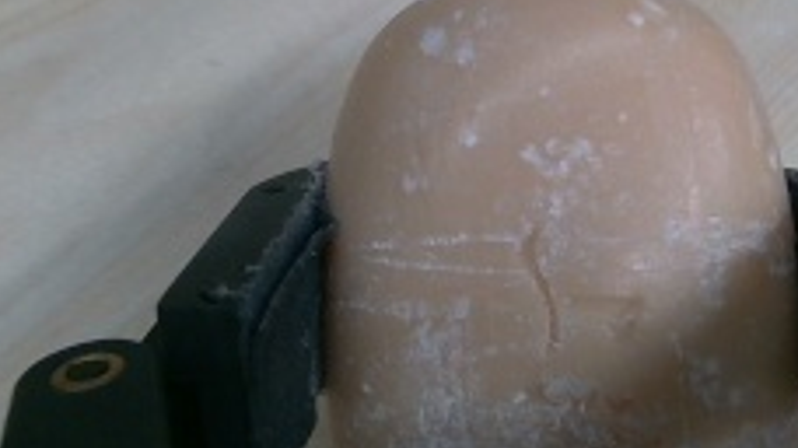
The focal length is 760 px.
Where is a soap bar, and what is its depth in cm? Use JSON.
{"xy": [565, 358], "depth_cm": 7.8}
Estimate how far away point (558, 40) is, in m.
0.085
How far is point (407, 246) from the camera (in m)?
0.081
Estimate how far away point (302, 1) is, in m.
0.164
